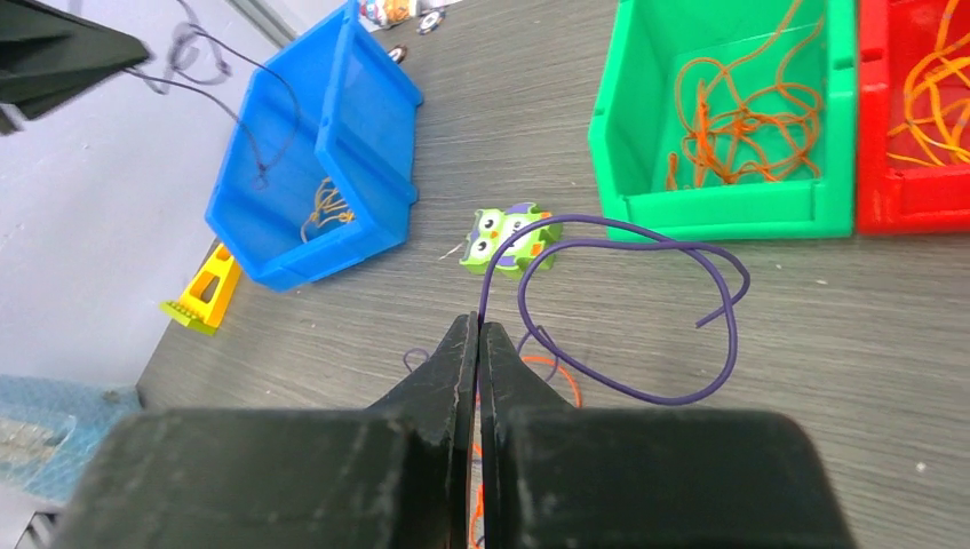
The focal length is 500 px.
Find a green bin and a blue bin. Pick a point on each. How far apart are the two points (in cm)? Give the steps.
Green bin: pixel (668, 31), depth ≈ 34.7 cm
Blue bin: pixel (358, 96), depth ≈ 43.5 cm
Difference across the image ≈ 24.2 cm
Depth difference = 43.5 - 34.7 = 8.8 cm
Total distance = sqrt(difference across the image^2 + depth difference^2) = sqrt(24.2^2 + 8.8^2) = 25.8 cm
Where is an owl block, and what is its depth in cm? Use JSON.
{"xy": [500, 223], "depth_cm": 36.7}
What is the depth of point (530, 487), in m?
0.032
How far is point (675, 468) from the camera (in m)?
0.032
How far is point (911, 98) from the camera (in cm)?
26.3
